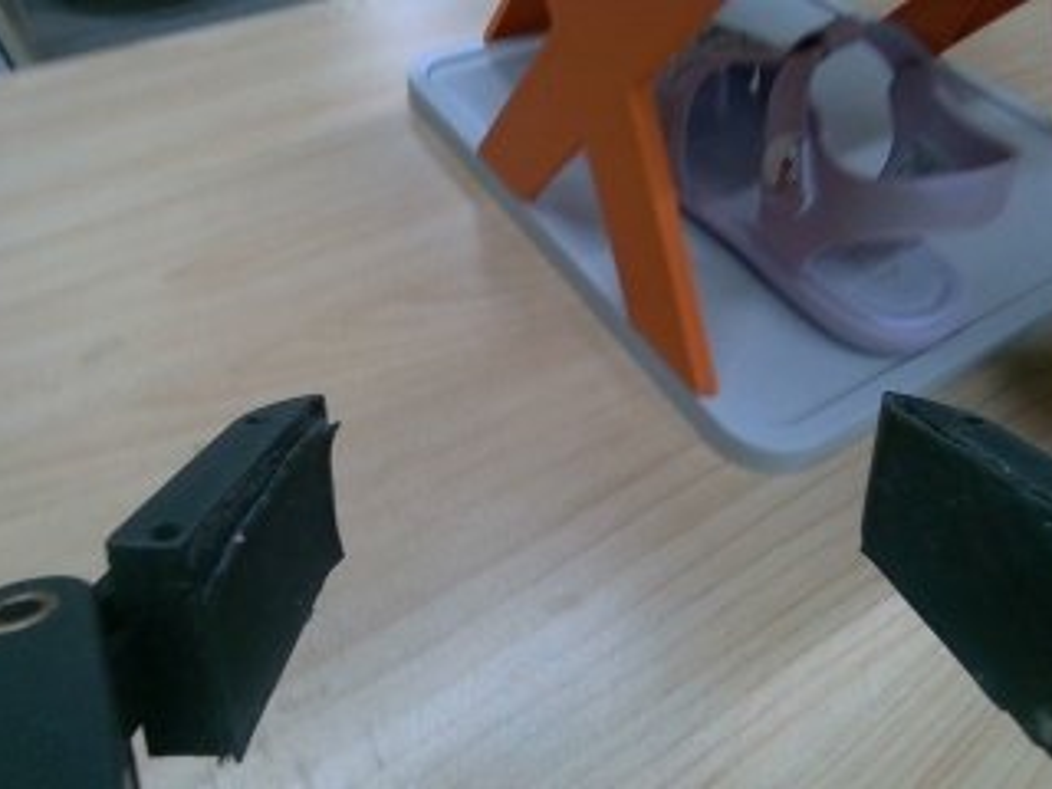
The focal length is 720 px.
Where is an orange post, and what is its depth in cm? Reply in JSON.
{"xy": [576, 110], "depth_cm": 21.2}
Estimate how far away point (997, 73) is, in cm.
36.4
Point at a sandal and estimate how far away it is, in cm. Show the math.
Location: (826, 225)
Opposite edges: (755, 268), (931, 59)
Apparent size = sqrt((931 - 755)^2 + (268 - 59)^2) = 273 px
Actual size ≈ 8.7 cm
Depth = focal length * actual size / apparent size = 720 * 8.7 / 273 = 22.9 cm
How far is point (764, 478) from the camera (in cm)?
21.5
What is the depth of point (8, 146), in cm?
31.0
